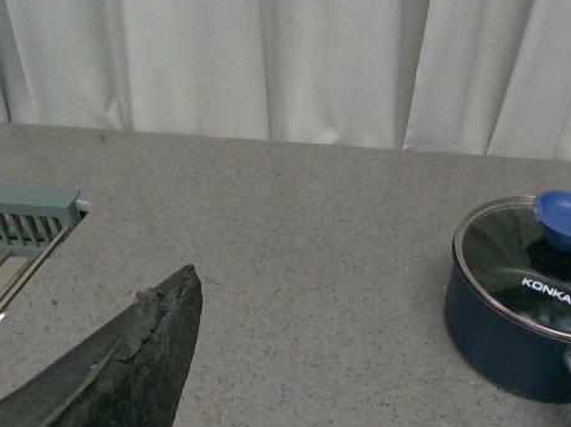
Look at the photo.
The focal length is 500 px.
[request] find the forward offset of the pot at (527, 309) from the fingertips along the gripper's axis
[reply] Approximately 7.4 inches.
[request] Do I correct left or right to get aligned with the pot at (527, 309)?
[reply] Looks like right.
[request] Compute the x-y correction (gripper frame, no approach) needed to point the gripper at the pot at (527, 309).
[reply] It's 4.5 inches right and 7.3 inches down in the gripper's frame.
